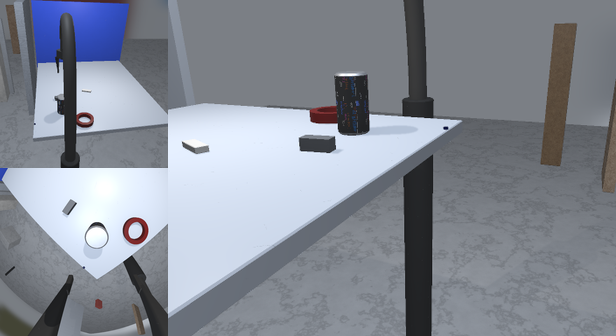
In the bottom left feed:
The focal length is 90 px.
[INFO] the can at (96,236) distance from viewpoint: 22.4 centimetres
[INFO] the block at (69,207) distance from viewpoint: 29.1 centimetres
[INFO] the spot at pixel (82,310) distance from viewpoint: 192.6 centimetres
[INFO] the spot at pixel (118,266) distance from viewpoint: 136.5 centimetres
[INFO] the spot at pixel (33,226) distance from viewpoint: 129.4 centimetres
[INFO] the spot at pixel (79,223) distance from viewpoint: 33.6 centimetres
